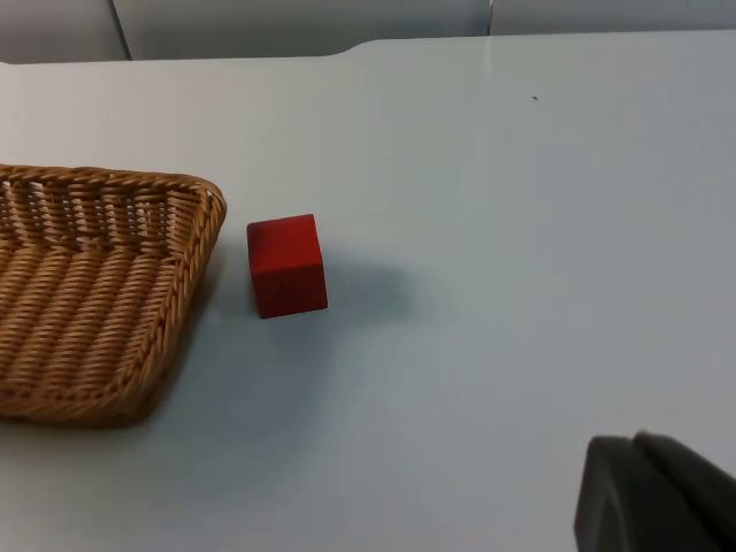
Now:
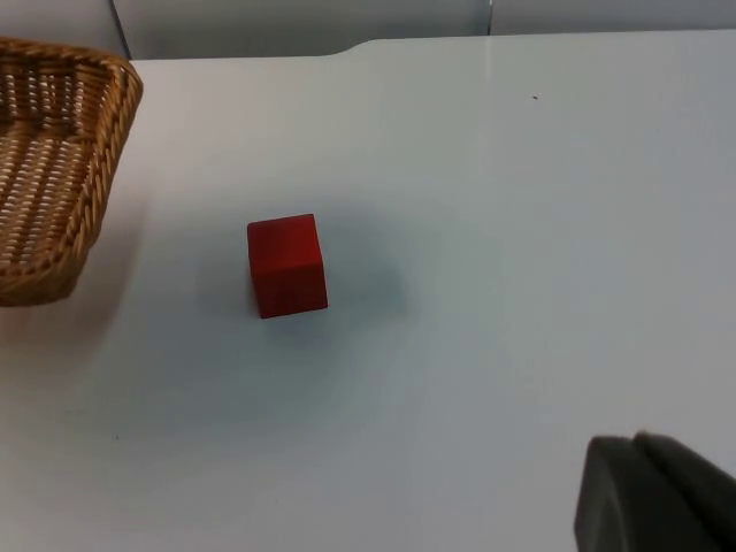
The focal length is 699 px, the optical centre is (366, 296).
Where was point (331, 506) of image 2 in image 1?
[332, 506]
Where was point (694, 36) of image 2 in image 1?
[693, 36]
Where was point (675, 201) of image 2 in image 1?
[675, 202]
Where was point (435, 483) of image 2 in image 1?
[435, 483]
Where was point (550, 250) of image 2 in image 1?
[549, 250]
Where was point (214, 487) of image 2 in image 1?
[214, 487]
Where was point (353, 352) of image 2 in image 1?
[353, 352]
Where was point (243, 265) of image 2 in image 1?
[243, 265]
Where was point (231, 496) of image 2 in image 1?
[232, 496]
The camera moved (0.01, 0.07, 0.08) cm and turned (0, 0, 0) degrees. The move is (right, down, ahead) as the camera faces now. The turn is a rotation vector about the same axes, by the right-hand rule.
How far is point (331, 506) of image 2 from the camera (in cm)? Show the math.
In image 1: (332, 506)
Lens distortion: small
Without the rotation = (332, 506) rotated by (0, 0, 0) degrees = (332, 506)
Shift in x = 332 − 331 = 1 px, too small to triangulate
Depth ≈ 40.4 cm
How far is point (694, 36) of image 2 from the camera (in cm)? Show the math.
In image 1: (693, 36)
Lens distortion: small
Without the rotation = (693, 36) rotated by (0, 0, 0) degrees = (693, 36)
Shift in x = 693 − 694 = -1 px, too small to triangulate
Depth ≈ 72.9 cm
